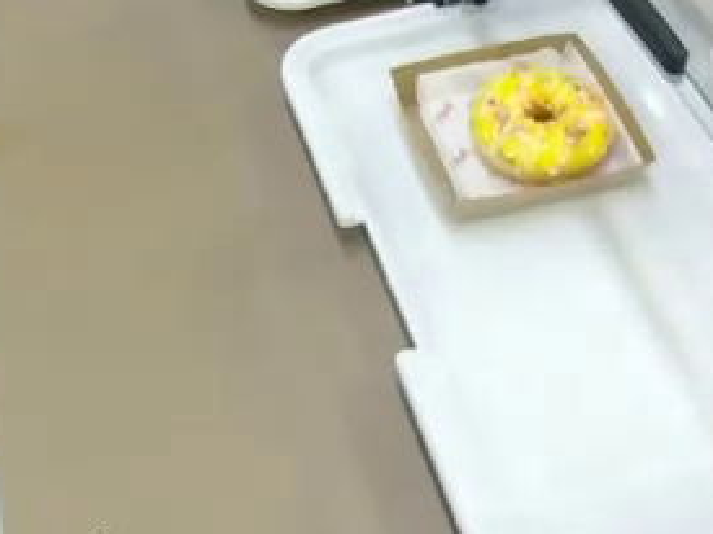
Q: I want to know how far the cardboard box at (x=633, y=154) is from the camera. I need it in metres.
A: about 0.601 m
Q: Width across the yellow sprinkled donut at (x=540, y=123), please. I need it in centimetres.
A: about 9.3 cm
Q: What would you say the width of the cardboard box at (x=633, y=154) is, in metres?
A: about 0.149 m
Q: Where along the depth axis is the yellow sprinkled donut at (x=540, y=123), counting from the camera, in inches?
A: about 24.4 in
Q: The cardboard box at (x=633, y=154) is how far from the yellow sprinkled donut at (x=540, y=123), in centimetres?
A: about 6.7 cm
